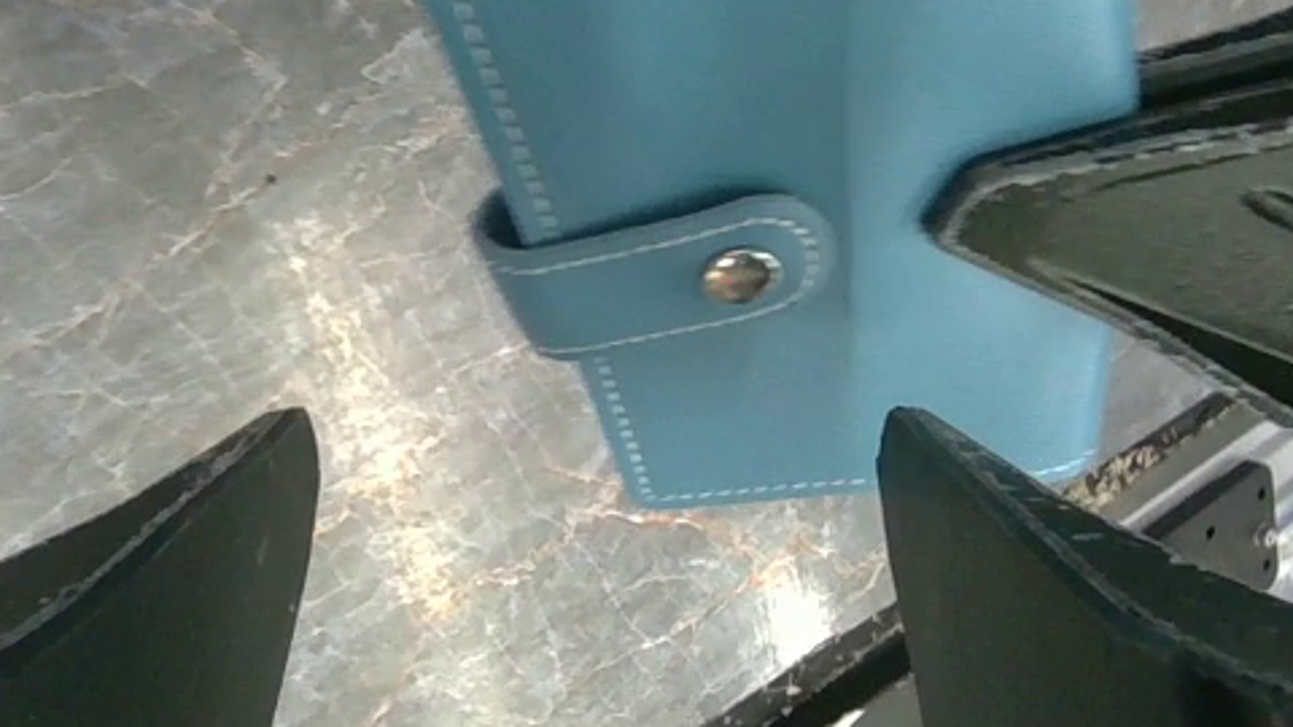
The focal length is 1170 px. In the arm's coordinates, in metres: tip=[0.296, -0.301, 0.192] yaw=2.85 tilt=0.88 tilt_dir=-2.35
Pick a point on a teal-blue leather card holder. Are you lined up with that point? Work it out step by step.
Teal-blue leather card holder: pixel (771, 9)
Where the gripper would land if it went straight down: (258, 282)
Offset right in the image ~ 0.009 m
Offset up in the image ~ 0.052 m
Image right, in the arm's axes = (cos(yaw), sin(yaw)) = (cos(2.85), sin(2.85)) = (-0.958, 0.287)
Image up, in the arm's axes = (-sin(yaw), cos(yaw)) = (-0.287, -0.958)
Move = offset right * image right + offset up * image up = 0.009 * (-0.958, 0.287) + 0.052 * (-0.287, -0.958) = (-0.024, -0.047) m
New position = tip + move = (0.296, -0.301) + (-0.024, -0.047) = (0.272, -0.348) m
Distance to move = sqrt((-0.024)**2 + (-0.047)**2) = 0.053 m
Lined up (within 0.02 m)? 0.053 >= 0.02, so no
